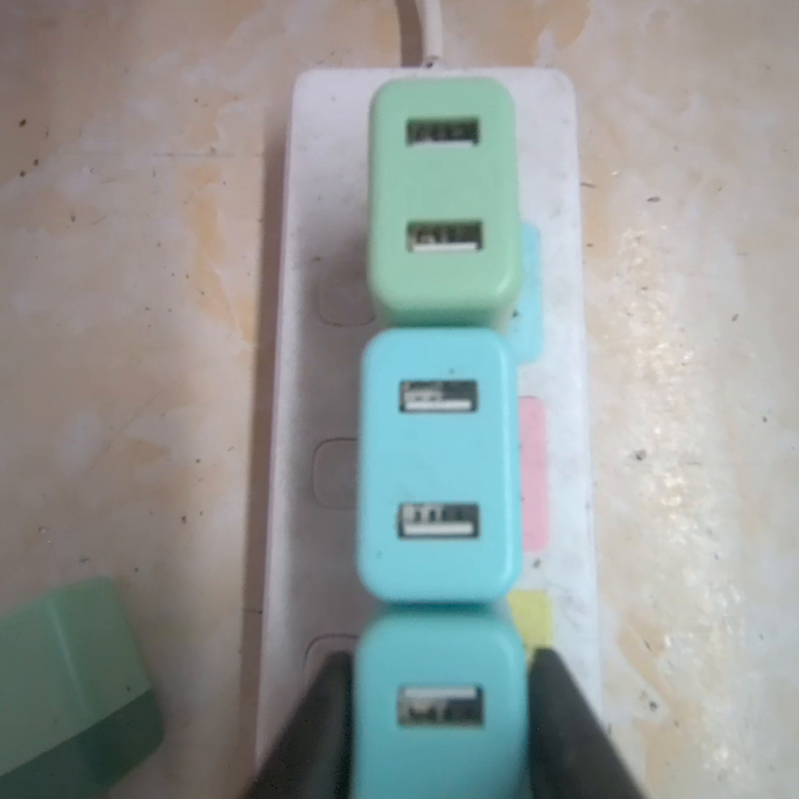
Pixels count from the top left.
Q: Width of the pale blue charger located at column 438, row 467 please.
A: I'd put it at 1.0 inches.
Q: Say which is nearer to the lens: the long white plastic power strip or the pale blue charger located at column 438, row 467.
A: Should be the pale blue charger.
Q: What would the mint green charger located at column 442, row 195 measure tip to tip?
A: It's 1.7 inches long.
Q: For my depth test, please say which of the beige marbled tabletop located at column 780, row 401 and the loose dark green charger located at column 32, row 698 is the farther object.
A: Looks like the beige marbled tabletop.
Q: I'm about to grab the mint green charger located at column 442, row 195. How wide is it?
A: Just about 1.0 inches.
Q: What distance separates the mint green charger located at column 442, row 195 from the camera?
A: 3.6 inches or so.
